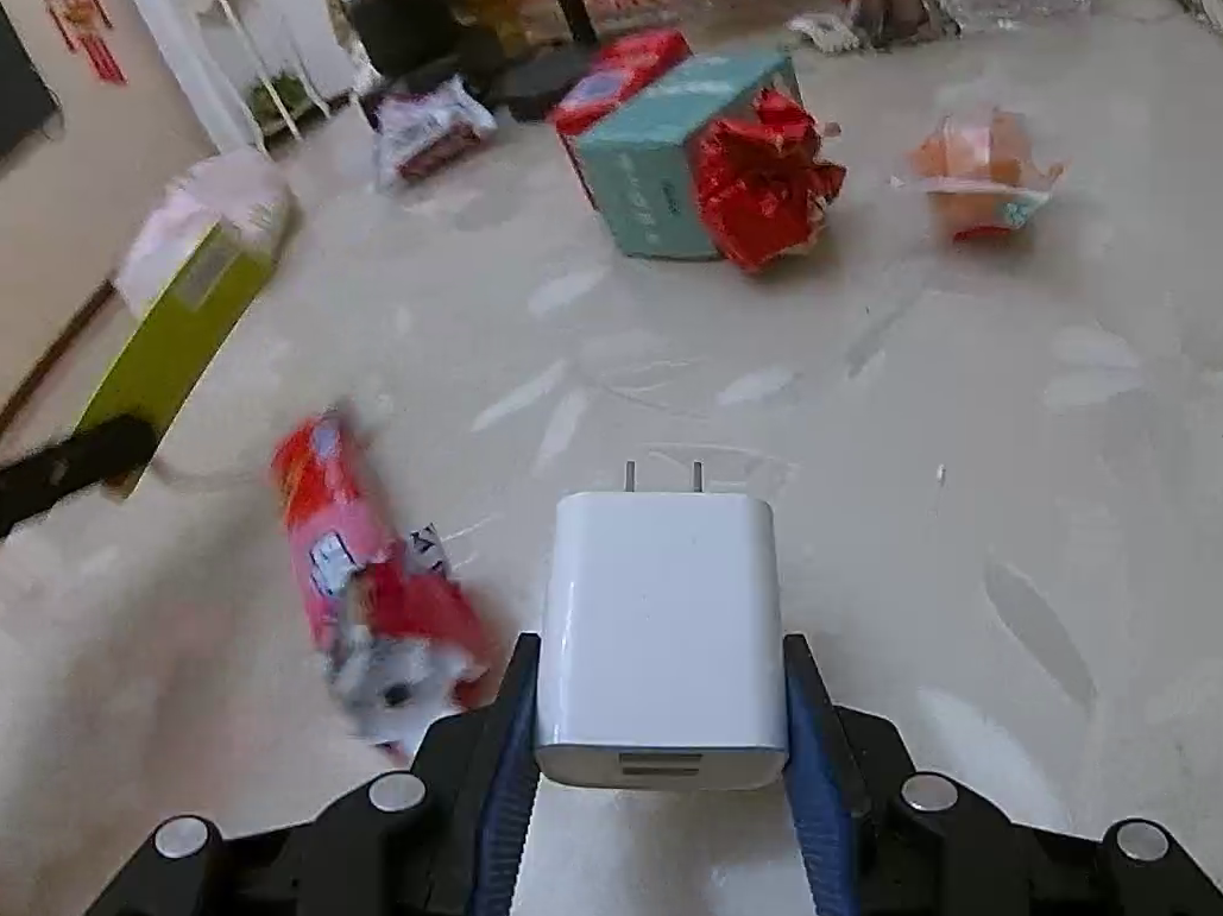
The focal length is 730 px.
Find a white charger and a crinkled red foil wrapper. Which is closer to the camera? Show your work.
White charger: pixel (659, 629), depth: about 10.5 cm
Crinkled red foil wrapper: pixel (766, 181), depth: about 21.2 cm
Comparison: 10.5 < 21.2
Closer: white charger
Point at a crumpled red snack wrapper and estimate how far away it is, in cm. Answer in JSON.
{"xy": [379, 581], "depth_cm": 14.5}
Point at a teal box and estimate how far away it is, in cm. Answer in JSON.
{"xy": [670, 151], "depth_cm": 21.7}
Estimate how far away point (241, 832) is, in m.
0.146
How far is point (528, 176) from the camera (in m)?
0.353
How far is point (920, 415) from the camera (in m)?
0.175
